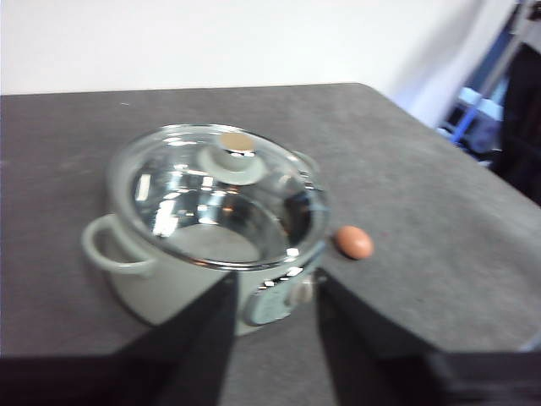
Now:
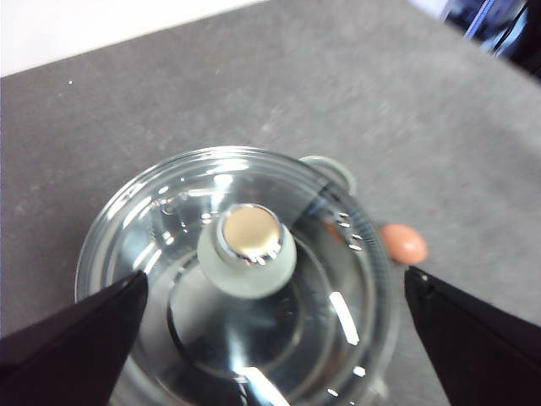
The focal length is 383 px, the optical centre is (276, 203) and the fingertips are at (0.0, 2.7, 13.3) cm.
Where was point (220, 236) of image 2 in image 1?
[216, 141]
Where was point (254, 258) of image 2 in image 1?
[235, 152]
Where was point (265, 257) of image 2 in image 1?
[242, 154]
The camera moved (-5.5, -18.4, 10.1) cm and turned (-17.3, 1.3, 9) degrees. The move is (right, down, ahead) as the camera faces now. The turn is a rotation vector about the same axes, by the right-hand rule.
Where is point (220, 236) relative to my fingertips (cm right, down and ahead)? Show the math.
Same point in image 1: (216, 141)
Lens distortion: small
With the camera's turn undone = (216, 141) rotated by (17.3, -1.3, -9) degrees = (181, 25)
Parallax in y = 25 − 236 = -211 px
Pixels from centre = 25 − 203 = -178 px
Depth = (focal length × move down − pixels from centre × move ahead) ÷ parallax = (383 × (-18.4) − (-178) × 10.1) ÷ (-211) = (-7047.2 − (-1797.8)) ÷ (-211) = -5249.4 ÷ (-211) = 24.9 cm
Right of the camera = (x − centre x) × depth ÷ focal length = (220 − 276) × 24.9 ÷ 383 = -3.6 cm
Down from the camera = (y − centre y) × depth ÷ focal length = (236 − 203) × 24.9 ÷ 383 = 2.1 cm
From the fingertips = (right, down, depth) − fingertips = (-3.6, 2.1, 24.9) − (0.0, 2.7, 13.3) = (-3.6, -0.6, 11.6) cm
Between the fingers? no
